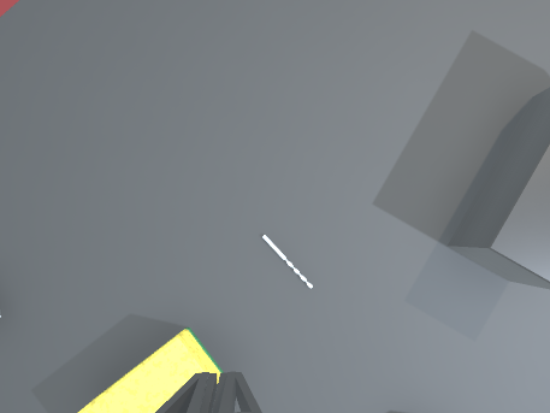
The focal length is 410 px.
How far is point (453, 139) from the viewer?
32.1cm

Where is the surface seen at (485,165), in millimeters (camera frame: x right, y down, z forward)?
(164, -31, 318)

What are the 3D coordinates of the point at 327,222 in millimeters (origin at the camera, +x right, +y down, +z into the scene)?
(42, 13, 319)

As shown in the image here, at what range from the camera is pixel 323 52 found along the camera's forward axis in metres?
0.329

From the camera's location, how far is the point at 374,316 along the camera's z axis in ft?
1.024

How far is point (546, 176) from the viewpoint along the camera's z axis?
0.251 meters

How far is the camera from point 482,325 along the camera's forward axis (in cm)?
30.9

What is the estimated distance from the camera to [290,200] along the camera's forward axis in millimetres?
321

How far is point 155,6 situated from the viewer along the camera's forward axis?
33.6 centimetres

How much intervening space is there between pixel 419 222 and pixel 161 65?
0.238m

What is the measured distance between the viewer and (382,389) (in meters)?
0.308

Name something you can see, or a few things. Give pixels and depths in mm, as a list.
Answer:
- sponge (143,391): 278 mm
